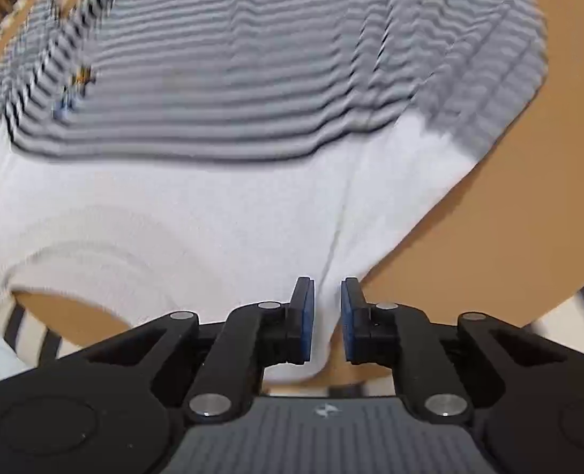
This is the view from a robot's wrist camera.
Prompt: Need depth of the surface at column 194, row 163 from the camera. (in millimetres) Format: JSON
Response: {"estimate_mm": 223}

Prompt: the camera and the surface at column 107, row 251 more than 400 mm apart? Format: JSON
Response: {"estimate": false}

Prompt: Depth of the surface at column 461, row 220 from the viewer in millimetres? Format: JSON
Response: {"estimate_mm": 199}

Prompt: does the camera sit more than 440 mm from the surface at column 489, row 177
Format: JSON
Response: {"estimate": false}

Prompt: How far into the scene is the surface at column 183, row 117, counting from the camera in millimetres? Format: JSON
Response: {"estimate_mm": 240}

